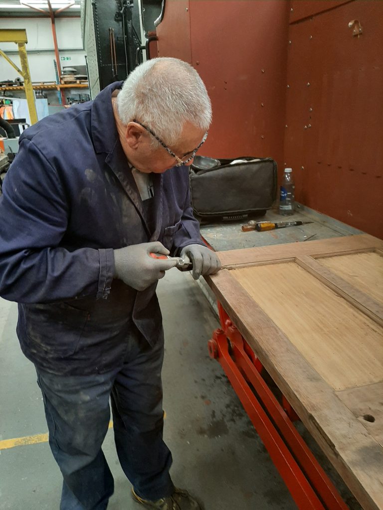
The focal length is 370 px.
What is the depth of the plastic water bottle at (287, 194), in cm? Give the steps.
Edge pixels: (287, 167), (287, 214)
True size: about 33.4 cm
Size in pixels = 214 - 167 = 47 px
Depth = focal length * true size / size in pixels = 370 * 33.4 / 47 = 262.9 cm
